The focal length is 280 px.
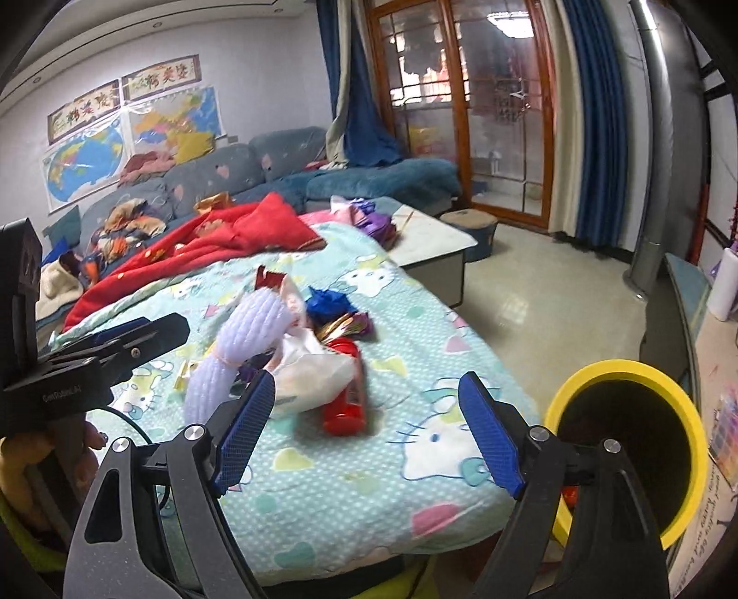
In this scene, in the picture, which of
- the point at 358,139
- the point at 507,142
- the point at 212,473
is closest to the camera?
the point at 212,473

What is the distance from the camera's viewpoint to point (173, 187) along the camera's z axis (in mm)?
1906

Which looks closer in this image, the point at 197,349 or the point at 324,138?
the point at 197,349

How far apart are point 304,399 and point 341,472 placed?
0.200ft

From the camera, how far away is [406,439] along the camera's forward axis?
0.20 metres

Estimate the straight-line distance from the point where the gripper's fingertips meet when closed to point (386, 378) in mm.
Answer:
126

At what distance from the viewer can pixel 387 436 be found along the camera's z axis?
0.20m

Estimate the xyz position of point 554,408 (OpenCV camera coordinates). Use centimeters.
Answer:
(20.2, 11.4, 23.9)

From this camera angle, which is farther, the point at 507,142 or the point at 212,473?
the point at 507,142

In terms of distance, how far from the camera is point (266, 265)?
1.668 ft

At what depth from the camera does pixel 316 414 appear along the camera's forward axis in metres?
0.23

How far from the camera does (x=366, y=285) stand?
1.310ft

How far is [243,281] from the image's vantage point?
0.46 meters

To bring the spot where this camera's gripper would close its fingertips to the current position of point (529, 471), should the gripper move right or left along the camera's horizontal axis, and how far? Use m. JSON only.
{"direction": "right", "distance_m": 0.045}

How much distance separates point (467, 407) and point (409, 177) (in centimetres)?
187.0

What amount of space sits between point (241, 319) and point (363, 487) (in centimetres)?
15.9

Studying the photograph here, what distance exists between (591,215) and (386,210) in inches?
53.70

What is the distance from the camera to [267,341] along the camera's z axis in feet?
0.70

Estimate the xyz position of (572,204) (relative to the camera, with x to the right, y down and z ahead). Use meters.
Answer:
(1.329, -0.632, 1.389)

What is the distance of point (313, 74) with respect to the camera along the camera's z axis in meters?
2.48

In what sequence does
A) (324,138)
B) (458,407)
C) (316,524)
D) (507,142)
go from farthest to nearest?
(324,138)
(507,142)
(458,407)
(316,524)

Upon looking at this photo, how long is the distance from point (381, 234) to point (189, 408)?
2.250ft

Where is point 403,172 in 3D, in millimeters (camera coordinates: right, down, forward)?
(249, -877, 1747)

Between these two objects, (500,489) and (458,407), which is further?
(458,407)

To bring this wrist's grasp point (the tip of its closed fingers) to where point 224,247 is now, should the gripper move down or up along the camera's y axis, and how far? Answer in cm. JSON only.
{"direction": "up", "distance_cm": 15.7}

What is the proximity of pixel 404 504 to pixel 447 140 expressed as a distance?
262.6 centimetres

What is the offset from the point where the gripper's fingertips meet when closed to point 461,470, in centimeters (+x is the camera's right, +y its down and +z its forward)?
(6.6, 8.3, 3.8)
